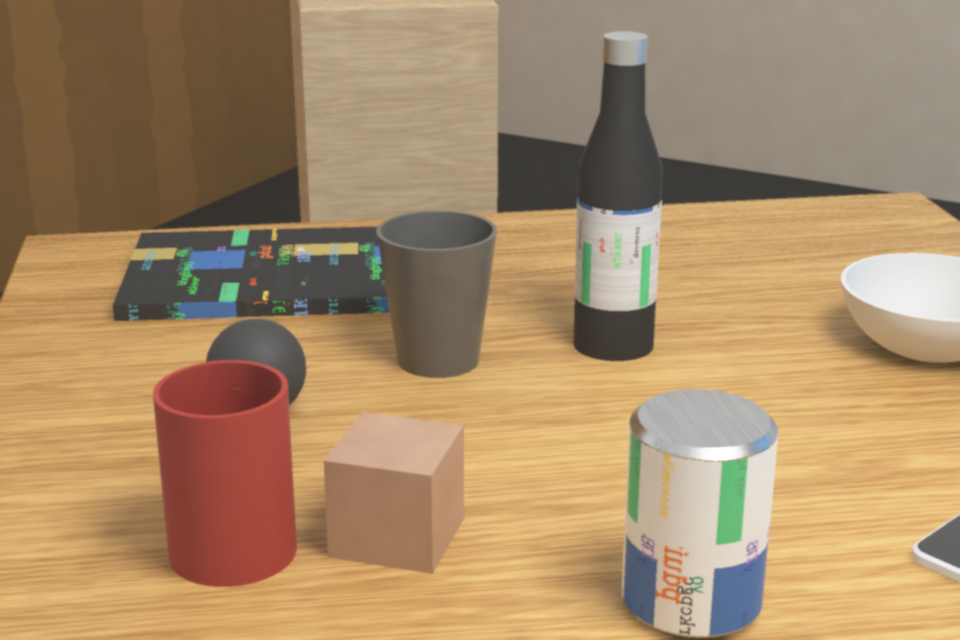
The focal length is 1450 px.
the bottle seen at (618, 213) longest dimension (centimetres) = 23
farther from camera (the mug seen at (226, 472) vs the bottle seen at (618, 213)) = bottle
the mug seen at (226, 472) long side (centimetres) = 12
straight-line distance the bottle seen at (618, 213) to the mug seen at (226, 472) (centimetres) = 37
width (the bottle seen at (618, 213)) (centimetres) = 6
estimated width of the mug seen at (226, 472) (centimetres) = 7
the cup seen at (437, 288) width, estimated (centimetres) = 7
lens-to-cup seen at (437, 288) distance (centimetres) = 99
